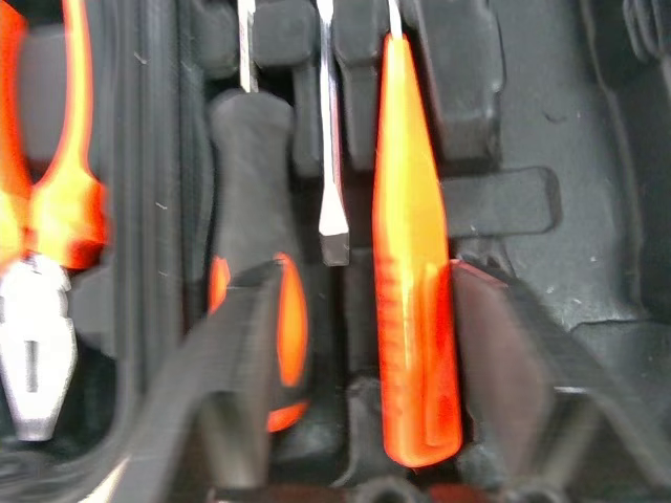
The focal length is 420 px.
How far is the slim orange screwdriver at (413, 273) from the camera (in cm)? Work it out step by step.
Physical size ≈ 10.8 cm
Edge pixels: (400, 34), (424, 465)
Apparent size = sqrt((424 - 400)^2 + (465 - 34)^2) = 432 px
Depth = focal length * physical size / apparent size = 420 * 10.8 / 432 = 10.5 cm
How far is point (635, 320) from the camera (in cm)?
11.0
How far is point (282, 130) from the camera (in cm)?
11.7
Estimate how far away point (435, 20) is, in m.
0.110
